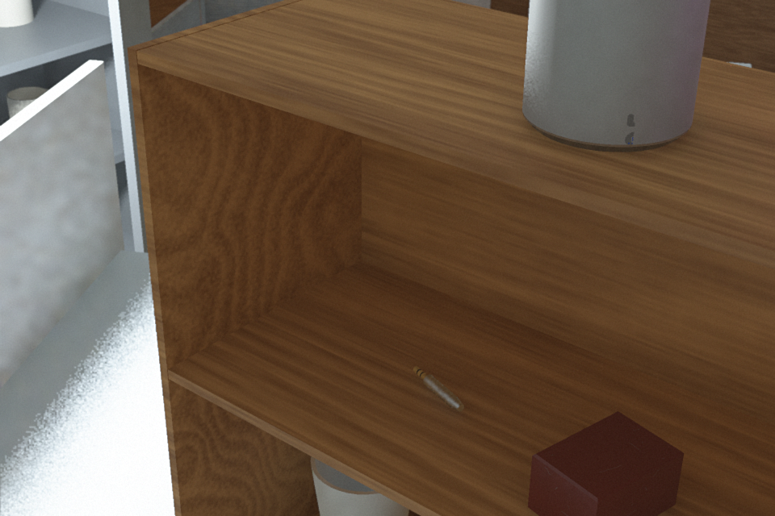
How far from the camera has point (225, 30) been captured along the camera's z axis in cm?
62.2

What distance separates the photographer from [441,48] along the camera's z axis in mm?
597

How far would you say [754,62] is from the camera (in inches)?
180.41

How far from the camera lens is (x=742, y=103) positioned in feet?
1.739

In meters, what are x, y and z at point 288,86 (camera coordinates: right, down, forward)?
(-0.047, -0.082, 0.544)

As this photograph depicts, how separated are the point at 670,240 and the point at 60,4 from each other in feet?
6.015

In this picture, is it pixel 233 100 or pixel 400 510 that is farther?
pixel 400 510

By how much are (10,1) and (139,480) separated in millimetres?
1184

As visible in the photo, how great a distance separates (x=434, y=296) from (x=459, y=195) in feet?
0.250

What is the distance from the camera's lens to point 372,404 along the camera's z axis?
0.653 metres

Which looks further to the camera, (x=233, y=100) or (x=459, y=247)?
(x=459, y=247)

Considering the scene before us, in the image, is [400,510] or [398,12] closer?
[398,12]

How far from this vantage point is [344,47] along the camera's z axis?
59.8 centimetres

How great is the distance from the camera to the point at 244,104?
66.4cm

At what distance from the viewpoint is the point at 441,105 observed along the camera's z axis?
1.720 ft

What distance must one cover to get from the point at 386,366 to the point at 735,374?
0.201 meters

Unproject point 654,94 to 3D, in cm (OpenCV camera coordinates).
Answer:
(10.8, -6.6, 46.3)
